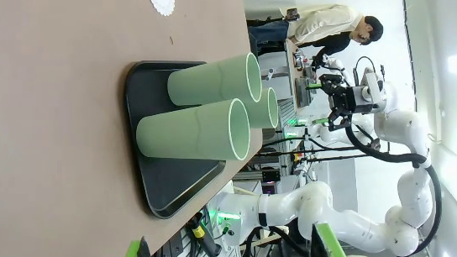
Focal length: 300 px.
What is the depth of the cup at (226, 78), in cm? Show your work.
Physical size ≈ 15.9 cm
Opposite edges: (168, 82), (260, 76)
Size in the image = √((260 - 168)² + (82 - 76)²) = 92 px
Distance = focal length · physical size / size in the image = 300 · 15.9 / 92 = 51.8 cm
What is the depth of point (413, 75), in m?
3.81
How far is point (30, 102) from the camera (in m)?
0.27
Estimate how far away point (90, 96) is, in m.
0.36
